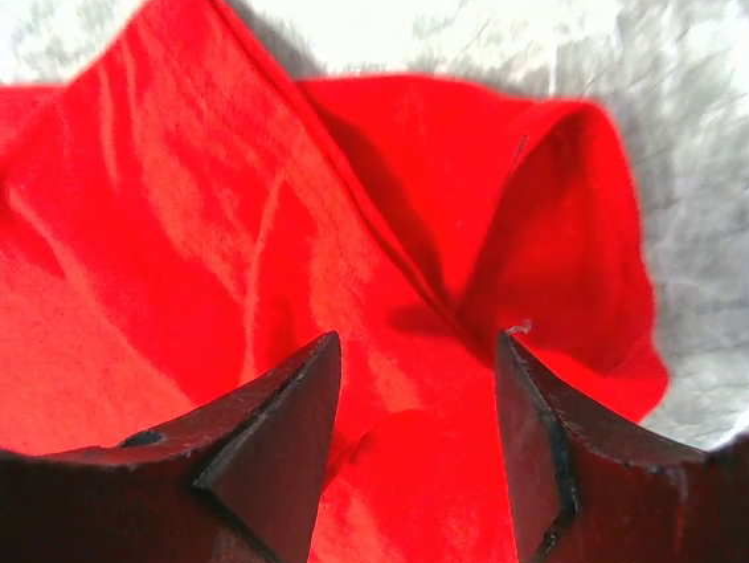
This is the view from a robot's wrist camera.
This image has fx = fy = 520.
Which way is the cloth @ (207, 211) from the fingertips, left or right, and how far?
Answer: 7.3 centimetres left.
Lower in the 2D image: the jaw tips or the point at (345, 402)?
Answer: In the 2D image, the point at (345, 402) appears lower than the jaw tips.
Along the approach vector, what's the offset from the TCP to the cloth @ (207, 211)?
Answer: Around 5.1 centimetres forward.
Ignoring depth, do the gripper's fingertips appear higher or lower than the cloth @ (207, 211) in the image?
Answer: The gripper's fingertips are lower in the image.
